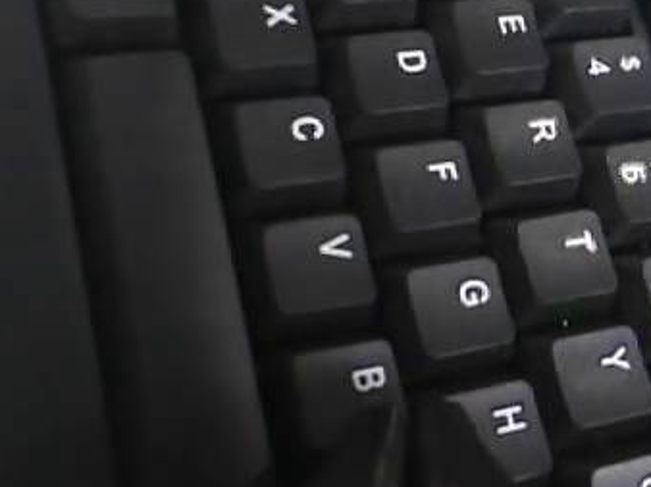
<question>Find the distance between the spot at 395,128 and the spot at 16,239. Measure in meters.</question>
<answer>0.056 meters.</answer>
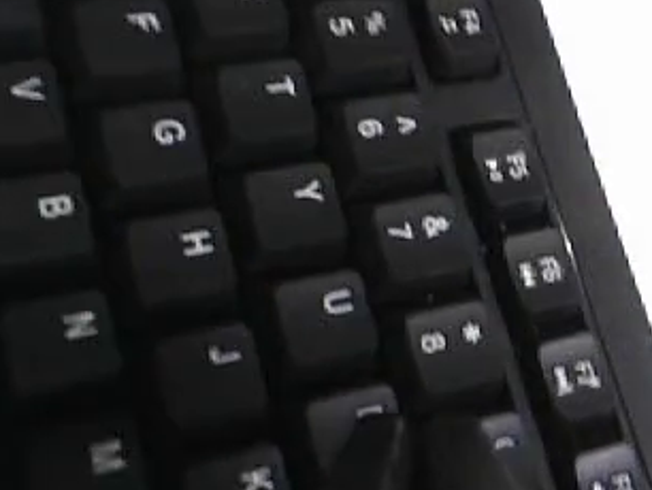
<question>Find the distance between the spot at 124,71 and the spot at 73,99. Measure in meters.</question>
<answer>0.009 meters.</answer>
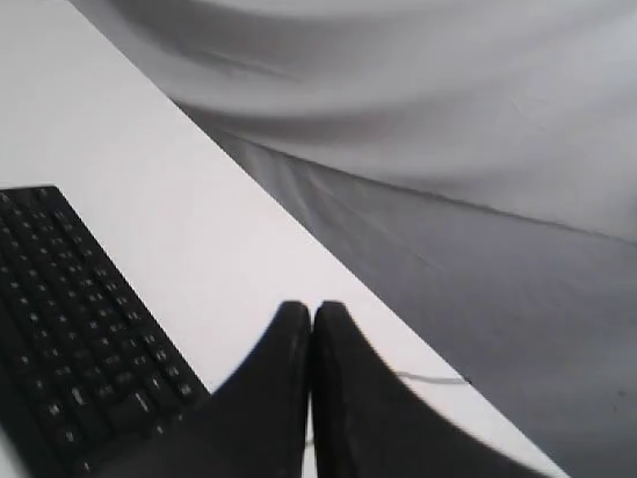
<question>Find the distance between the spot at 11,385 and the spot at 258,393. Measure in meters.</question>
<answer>0.393 meters.</answer>
